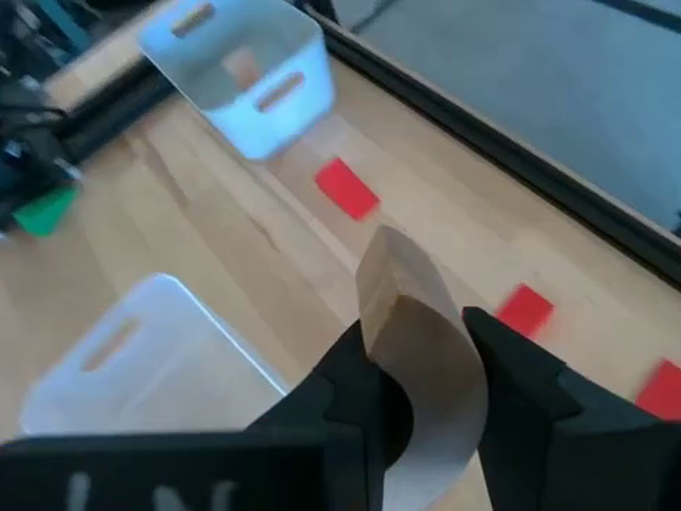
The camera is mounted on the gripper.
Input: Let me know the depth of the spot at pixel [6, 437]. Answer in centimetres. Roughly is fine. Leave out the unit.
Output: 43
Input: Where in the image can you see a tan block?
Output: [405, 334]
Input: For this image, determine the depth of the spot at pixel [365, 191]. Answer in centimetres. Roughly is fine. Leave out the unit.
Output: 43
